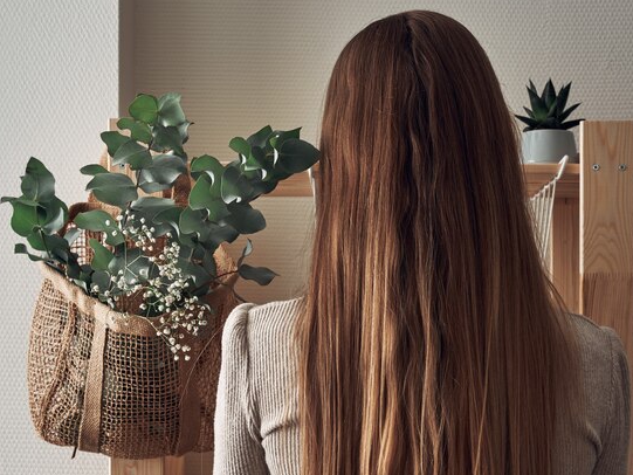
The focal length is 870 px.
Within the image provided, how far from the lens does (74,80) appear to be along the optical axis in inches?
58.9

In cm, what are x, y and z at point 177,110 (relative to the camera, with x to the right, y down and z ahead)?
(-18, -17, 114)

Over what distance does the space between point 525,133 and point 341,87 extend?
2.20 feet

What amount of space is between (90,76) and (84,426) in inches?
25.3

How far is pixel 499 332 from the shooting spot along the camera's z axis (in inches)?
32.5

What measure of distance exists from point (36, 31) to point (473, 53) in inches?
35.8

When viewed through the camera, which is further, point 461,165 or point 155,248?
point 155,248

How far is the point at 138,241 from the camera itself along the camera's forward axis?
110cm

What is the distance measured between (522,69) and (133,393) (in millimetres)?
1027

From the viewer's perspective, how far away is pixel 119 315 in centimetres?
111

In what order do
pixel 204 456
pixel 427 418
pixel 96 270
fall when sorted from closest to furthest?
pixel 427 418
pixel 96 270
pixel 204 456

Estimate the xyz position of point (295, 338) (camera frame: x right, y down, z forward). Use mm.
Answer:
(-21, 100, 856)

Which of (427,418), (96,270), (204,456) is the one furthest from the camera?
(204,456)

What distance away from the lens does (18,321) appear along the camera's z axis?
1.49 m

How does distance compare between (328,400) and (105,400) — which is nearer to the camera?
(328,400)

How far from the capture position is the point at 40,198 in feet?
3.68

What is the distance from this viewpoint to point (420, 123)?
0.84 meters

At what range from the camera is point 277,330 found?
2.86 feet

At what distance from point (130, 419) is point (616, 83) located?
115 centimetres

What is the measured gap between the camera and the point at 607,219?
4.04ft

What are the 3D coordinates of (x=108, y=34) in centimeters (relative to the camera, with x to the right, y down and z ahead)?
(-36, -35, 150)

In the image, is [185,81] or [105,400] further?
[185,81]

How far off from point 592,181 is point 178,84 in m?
0.87
